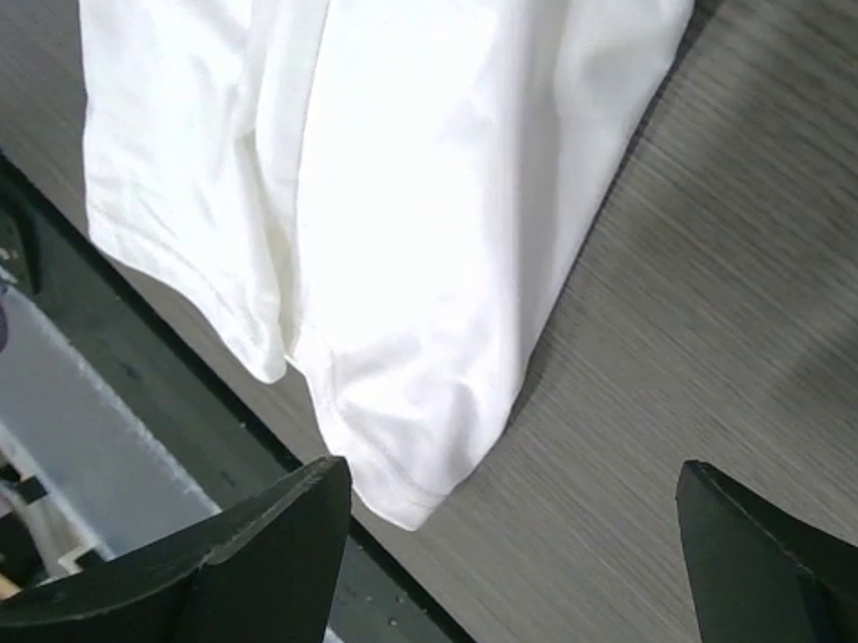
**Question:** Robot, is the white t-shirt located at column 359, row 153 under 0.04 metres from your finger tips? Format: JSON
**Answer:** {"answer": false}

